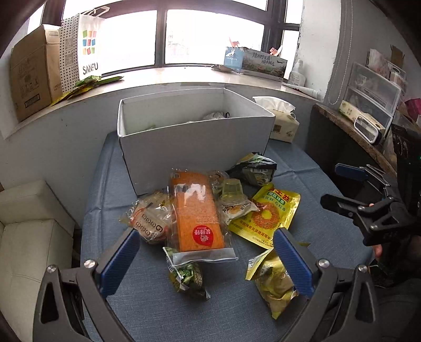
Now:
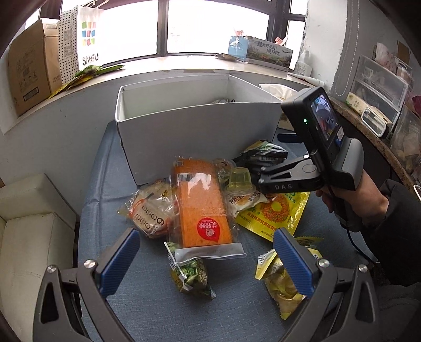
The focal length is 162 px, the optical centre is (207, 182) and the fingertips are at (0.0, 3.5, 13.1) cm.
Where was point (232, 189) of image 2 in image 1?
[225, 199]
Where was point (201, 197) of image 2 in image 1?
[196, 206]
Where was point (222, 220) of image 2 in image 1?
[215, 227]
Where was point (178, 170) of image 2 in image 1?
[174, 181]
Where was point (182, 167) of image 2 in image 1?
[179, 179]
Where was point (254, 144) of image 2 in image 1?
[246, 156]
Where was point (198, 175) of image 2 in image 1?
[194, 186]
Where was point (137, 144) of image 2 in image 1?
[137, 157]
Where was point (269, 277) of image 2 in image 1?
[258, 278]
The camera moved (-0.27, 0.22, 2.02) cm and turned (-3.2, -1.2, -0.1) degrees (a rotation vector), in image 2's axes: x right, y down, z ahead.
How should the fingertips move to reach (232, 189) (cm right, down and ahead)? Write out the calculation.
In image 1: (225, 199)
Lens distortion: small
With the camera's turn undone = (225, 199) rotated by (3.2, 1.2, 0.1) degrees = (228, 190)
Disparity in x = 228 − 232 = -4 px, too small to triangulate
Depth by eye ≈ 23.3 cm
Right of the camera = (x − centre x) × depth ÷ focal length = (232 − 207) × 23.3 ÷ 162 = 3.6 cm
Down from the camera = (y − centre y) × depth ÷ focal length = (189 − 182) × 23.3 ÷ 162 = 1.0 cm
From the fingertips = (right, down, depth) − fingertips = (3.6, 1.0, 23.3) − (0.0, 3.5, 13.1) = (3.6, -2.5, 10.2) cm
Would the fingertips close on that exact spot? no
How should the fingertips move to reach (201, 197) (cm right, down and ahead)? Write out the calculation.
In image 1: (196, 206)
Lens distortion: small
With the camera's turn undone = (196, 206) rotated by (3.2, 1.2, 0.1) degrees = (199, 197)
Disparity in x = 199 − 201 = -2 px, too small to triangulate
Depth by eye ≈ 19.7 cm
Right of the camera = (x − centre x) × depth ÷ focal length = (201 − 207) × 19.7 ÷ 162 = -0.7 cm
Down from the camera = (y − centre y) × depth ÷ focal length = (197 − 182) × 19.7 ÷ 162 = 1.8 cm
From the fingertips = (right, down, depth) − fingertips = (-0.7, 1.8, 19.7) − (0.0, 3.5, 13.1) = (-0.7, -1.7, 6.6) cm
Would the fingertips close on that exact spot? no
